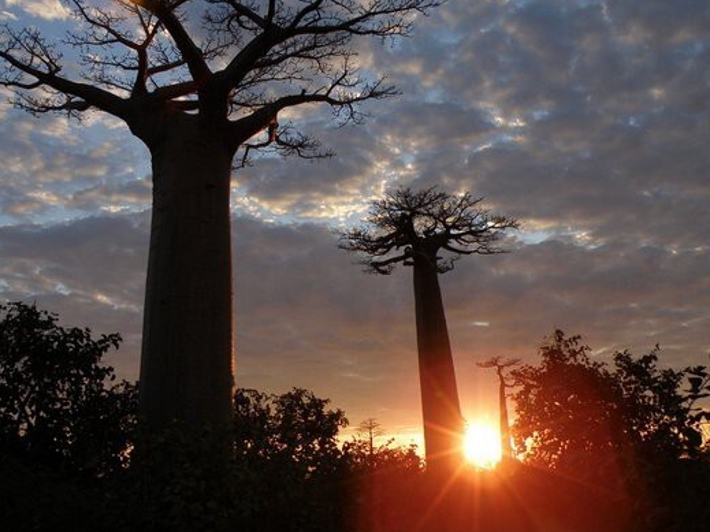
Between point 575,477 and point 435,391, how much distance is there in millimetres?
7337

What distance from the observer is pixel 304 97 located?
30.9ft

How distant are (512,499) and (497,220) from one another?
845 centimetres

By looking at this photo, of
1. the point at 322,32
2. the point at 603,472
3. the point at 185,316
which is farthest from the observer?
the point at 322,32

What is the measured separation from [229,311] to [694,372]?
182 inches

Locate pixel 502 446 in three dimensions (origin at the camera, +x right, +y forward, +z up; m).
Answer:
(2.77, 14.56, -3.40)

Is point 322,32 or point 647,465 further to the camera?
point 322,32

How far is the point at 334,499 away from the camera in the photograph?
5664mm

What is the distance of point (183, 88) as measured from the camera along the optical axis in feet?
29.4

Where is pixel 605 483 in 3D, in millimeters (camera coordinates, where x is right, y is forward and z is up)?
(2209, 6897, -1920)

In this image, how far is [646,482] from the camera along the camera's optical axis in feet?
16.6

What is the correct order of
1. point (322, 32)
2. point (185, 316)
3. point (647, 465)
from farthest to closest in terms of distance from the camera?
point (322, 32) > point (185, 316) > point (647, 465)

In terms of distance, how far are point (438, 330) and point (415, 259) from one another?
1666 millimetres

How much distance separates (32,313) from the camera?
7.00m

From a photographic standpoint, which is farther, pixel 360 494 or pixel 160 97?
pixel 160 97

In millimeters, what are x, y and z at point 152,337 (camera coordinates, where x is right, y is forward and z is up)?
(-1933, 7140, -679)

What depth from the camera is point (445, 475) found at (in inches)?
435

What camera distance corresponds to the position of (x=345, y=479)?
19.3ft

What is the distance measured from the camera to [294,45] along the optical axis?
31.4 feet

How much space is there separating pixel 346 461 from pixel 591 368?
417cm

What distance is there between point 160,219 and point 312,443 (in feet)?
9.18

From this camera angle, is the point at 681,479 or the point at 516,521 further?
the point at 516,521

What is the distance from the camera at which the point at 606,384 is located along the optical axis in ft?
28.6
